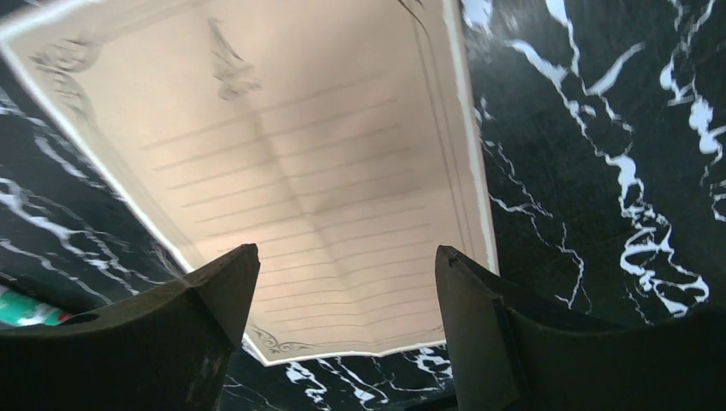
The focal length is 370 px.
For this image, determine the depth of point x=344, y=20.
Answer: It's about 0.144 m away.
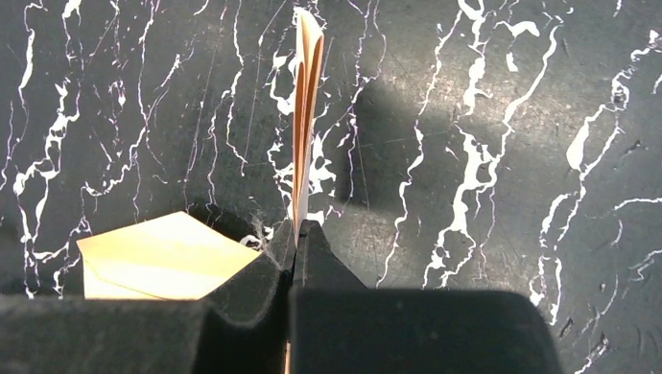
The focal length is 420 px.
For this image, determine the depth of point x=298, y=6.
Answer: It's about 0.272 m away.
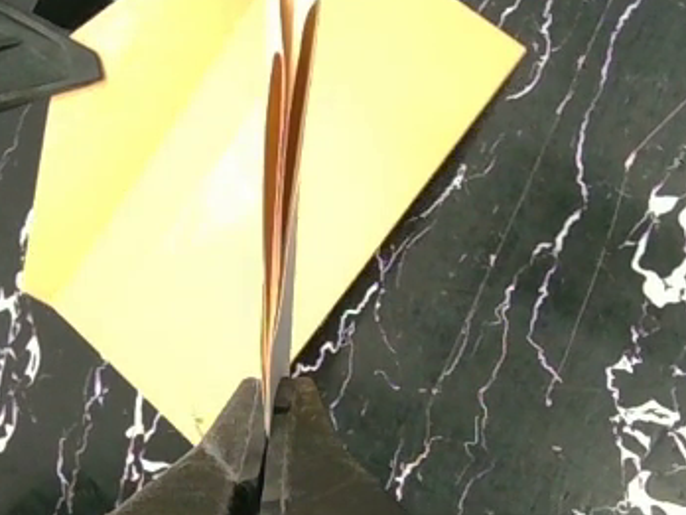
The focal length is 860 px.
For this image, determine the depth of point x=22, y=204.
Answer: It's about 0.489 m away.
